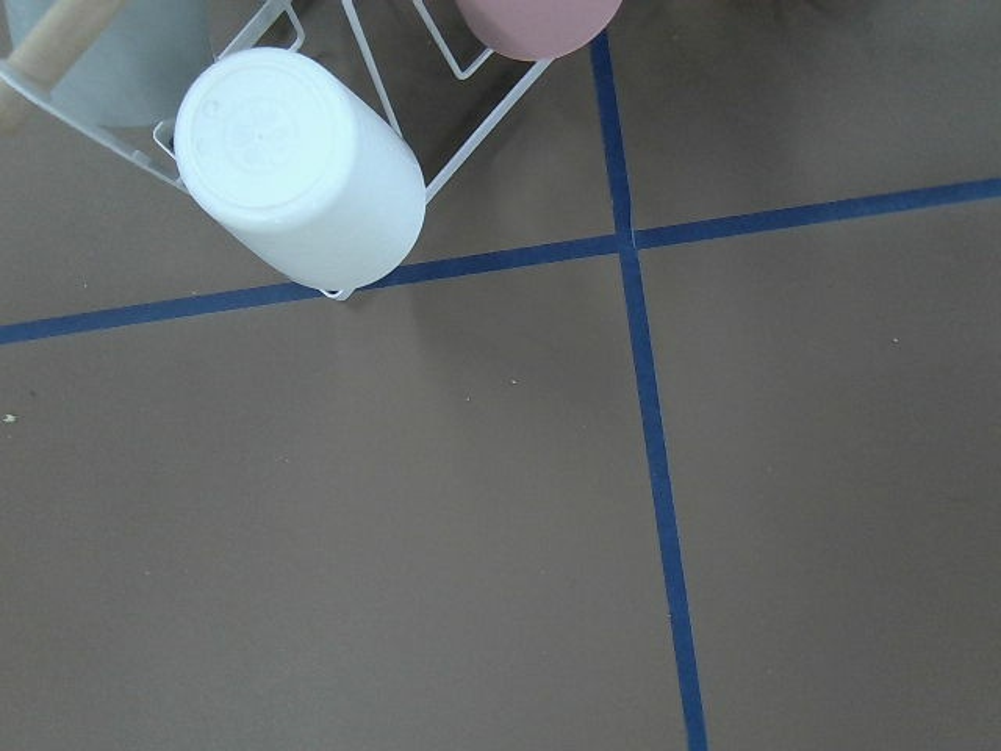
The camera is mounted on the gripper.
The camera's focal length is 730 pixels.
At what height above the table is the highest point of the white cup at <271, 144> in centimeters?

Its top is 16.6 cm up.

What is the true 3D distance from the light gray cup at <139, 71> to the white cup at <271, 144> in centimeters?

10.2 cm

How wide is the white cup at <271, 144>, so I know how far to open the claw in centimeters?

Best guess: 5.9 cm.

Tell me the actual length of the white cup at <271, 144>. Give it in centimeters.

My estimate is 9.9 cm.

